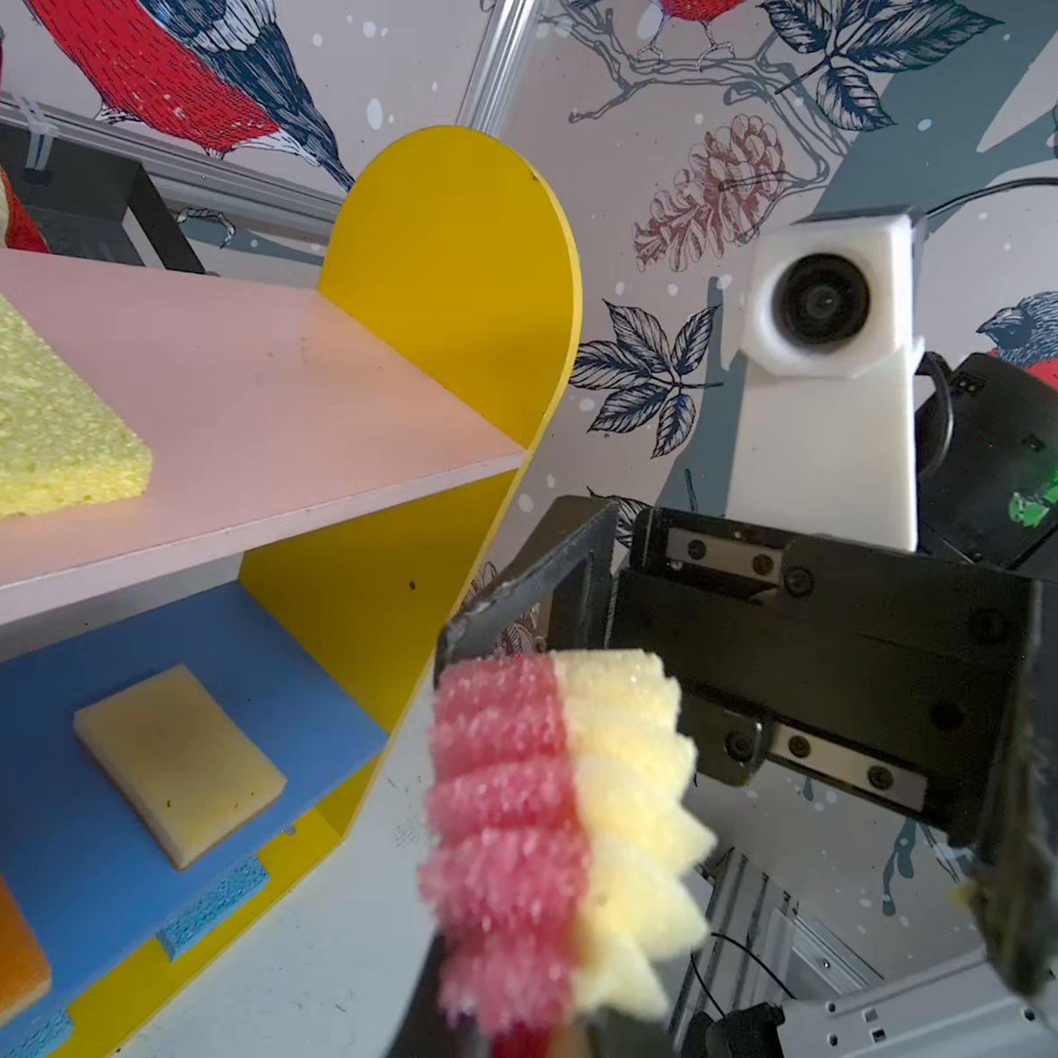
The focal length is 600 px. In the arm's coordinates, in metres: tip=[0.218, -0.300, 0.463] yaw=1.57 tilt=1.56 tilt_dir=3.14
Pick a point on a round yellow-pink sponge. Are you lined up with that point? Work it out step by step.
Round yellow-pink sponge: at (561, 825)
Going straight down, the gripper lands at: (419, 1015)
Error right in the picture ~ -0.004 m
Error up in the picture ~ -0.010 m (measured in the arm's xy plane; from this camera angle, the point appears above the landing spot)
Picture right, in the arm's axes = (cos(yaw), sin(yaw)) = (cos(1.57), sin(1.57)) = (0.001, 1.000)
Picture up, in the arm's axes = (-sin(yaw), cos(yaw)) = (-1.000, 0.001)
Move = error right * picture right + error up * picture up = -0.004 * (0.001, 1.000) + (-0.010) * (-1.000, 0.001) = (0.010, -0.004) m
Target = tip + move = (0.218, -0.300) + (0.010, -0.004) = (0.228, -0.304) m
Length of the move = sqrt(0.010**2 + (-0.004)**2) = 0.011 m
Lined up (within 0.02 m)? 0.011 < 0.02, so yes
